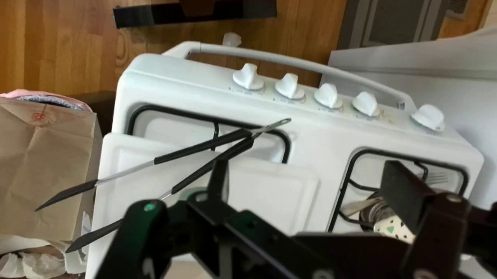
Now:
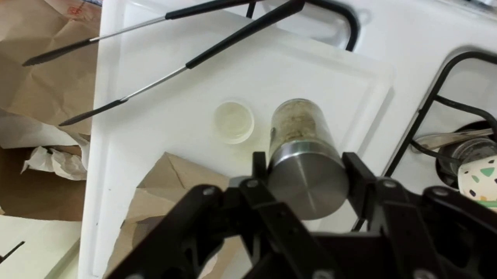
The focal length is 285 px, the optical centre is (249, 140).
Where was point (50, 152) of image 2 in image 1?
[20, 257]
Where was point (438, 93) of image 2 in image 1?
[350, 177]
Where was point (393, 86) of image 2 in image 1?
[319, 178]
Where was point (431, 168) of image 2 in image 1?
[357, 227]
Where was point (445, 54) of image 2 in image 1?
[349, 152]
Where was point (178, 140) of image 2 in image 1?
hidden
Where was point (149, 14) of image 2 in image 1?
[139, 158]
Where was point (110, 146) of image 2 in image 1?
hidden
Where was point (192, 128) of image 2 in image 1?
hidden
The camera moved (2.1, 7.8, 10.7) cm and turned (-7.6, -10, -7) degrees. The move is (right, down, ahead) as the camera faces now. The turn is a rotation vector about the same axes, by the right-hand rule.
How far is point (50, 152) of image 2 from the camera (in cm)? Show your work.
Same point in image 1: (20, 257)
Lens distortion: small
Without the rotation = (20, 257) rotated by (7.6, 10, 7) degrees = (90, 183)
Parallax in x = 90 - 50 = 40 px
Pixels from centre = 90 - 249 = -159 px
Depth = (focal length * move right - pixels from centre * move ahead) / parallax = (285 * 2.1 - (-159) * 10.7) / 40 = (598.5 - (-1701.3)) / 40 = 2299.8 / 40 = 57.5 cm
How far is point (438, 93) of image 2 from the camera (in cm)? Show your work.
Same point in image 1: (350, 177)
Lens distortion: small
Without the rotation = (350, 177) rotated by (7.6, 10, 7) degrees = (405, 156)
Parallax in y = 156 - 93 = 63 px
Pixels from centre = 156 - 140 = 16 px
Depth = (focal length * move down - pixels from centre * move ahead) / parallax = (285 * 7.8 - 16 * 10.7) / 63 = (2223 - 171.2) / 63 = 2051.8 / 63 = 32.6 cm
